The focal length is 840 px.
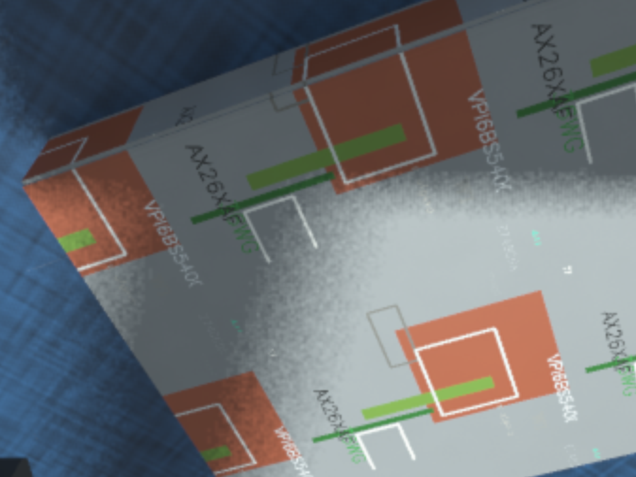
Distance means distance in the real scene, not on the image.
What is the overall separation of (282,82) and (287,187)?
0.02 metres

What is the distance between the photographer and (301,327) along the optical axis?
0.21 metres

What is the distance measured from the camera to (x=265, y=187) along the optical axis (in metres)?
0.19

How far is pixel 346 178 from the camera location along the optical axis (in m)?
0.19

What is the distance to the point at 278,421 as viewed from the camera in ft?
0.76

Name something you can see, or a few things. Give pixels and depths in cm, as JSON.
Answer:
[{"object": "book", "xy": [474, 227], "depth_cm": 19.7}]

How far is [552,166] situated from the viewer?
7.40 inches

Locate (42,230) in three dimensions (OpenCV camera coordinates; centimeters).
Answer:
(-7.5, -0.2, 23.0)

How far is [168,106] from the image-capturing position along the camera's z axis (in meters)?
0.20

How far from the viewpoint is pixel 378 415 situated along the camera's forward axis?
9.08 inches

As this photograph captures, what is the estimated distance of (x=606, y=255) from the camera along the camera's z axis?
20.0 centimetres

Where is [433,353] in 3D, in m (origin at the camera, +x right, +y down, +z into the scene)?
(0.030, 0.030, 0.218)
